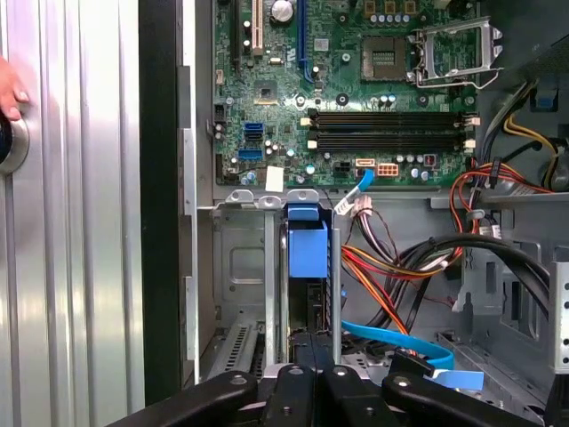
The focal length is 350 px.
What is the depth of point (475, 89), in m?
0.328
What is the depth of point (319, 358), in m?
0.136
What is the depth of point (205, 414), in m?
0.096
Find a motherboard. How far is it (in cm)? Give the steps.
Position in the image: (321, 100)
Endpoints: (214, 93), (476, 93)
Apparent span = 476 - 214 = 262 px
Actual span ~ 24.7 cm
Depth = focal length * actual span / apparent span = 350 * 24.7 / 262 = 33.0 cm
